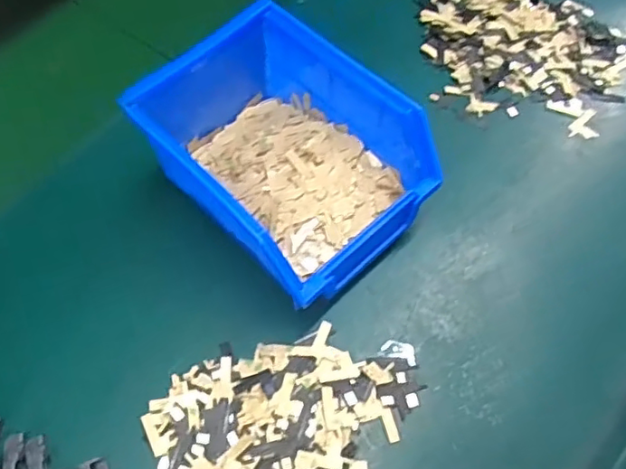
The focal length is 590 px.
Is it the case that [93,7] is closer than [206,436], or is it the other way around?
[206,436]

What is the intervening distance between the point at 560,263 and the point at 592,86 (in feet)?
0.444

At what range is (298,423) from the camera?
0.934 feet

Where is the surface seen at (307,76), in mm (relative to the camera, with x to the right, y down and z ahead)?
(-4, -91, 345)

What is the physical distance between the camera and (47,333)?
0.313 meters

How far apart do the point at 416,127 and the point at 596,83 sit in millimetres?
172

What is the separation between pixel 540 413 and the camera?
29.8cm

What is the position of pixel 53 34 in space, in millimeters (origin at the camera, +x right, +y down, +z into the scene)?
(-191, -147, 428)

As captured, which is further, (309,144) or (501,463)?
(309,144)

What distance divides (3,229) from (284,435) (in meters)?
0.210

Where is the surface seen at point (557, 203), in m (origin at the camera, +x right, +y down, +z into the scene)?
(0.146, -0.018, 0.367)

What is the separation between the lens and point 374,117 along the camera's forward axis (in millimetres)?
321

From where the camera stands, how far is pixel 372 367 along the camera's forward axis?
0.304m

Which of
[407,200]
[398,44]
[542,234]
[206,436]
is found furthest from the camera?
[398,44]

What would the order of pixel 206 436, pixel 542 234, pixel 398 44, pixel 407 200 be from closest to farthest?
pixel 206 436 → pixel 407 200 → pixel 542 234 → pixel 398 44

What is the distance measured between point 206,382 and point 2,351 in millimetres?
113

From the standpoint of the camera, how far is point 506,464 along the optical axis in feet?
0.934

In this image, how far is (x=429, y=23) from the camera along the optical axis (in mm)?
431

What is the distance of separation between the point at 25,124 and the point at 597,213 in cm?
36.9

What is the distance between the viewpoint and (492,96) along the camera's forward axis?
400 millimetres

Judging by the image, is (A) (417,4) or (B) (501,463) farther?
(A) (417,4)

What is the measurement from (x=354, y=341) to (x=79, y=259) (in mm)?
165

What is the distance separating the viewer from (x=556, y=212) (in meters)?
0.364
